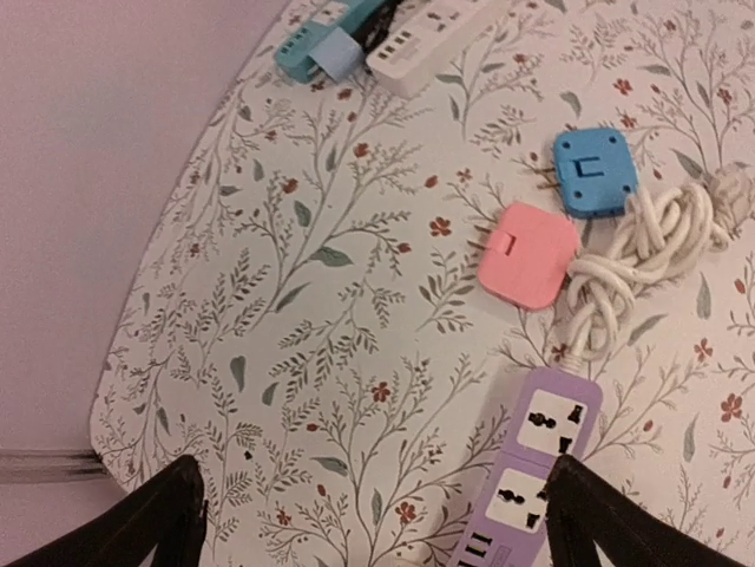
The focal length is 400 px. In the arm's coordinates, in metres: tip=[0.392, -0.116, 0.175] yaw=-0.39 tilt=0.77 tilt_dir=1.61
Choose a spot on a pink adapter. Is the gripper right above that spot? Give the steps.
Pink adapter: pixel (533, 245)
Going straight down, the gripper lands at: (474, 419)
Offset right in the image ≈ 0.046 m
Offset up in the image ≈ 0.111 m
Image right, in the arm's axes = (cos(yaw), sin(yaw)) = (cos(-0.39), sin(-0.39)) = (0.925, -0.380)
Image up, in the arm's axes = (-sin(yaw), cos(yaw)) = (0.380, 0.925)
Move = offset right × image right + offset up × image up = 0.046 × (0.925, -0.380) + 0.111 × (0.380, 0.925) = (0.085, 0.085) m
New position = tip + move = (0.392, -0.116) + (0.085, 0.085) = (0.477, -0.031) m
Distance to move = √(0.085² + 0.085²) = 0.120 m
Lined up (within 0.02 m)? 0.120 ≥ 0.02, so no
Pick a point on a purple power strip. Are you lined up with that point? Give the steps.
Purple power strip: pixel (555, 416)
Going straight down, the gripper lands at: (474, 419)
Offset right in the image ≈ 0.052 m
Offset up in the image ≈ 0.003 m
Image right, in the arm's axes = (cos(yaw), sin(yaw)) = (cos(-0.39), sin(-0.39)) = (0.925, -0.380)
Image up, in the arm's axes = (-sin(yaw), cos(yaw)) = (0.380, 0.925)
Move = offset right × image right + offset up × image up = 0.052 × (0.925, -0.380) + 0.003 × (0.380, 0.925) = (0.049, -0.017) m
New position = tip + move = (0.392, -0.116) + (0.049, -0.017) = (0.441, -0.133) m
Distance to move = √(0.049² + (-0.017)²) = 0.052 m
Lined up (within 0.02 m)? 0.052 ≥ 0.02, so no
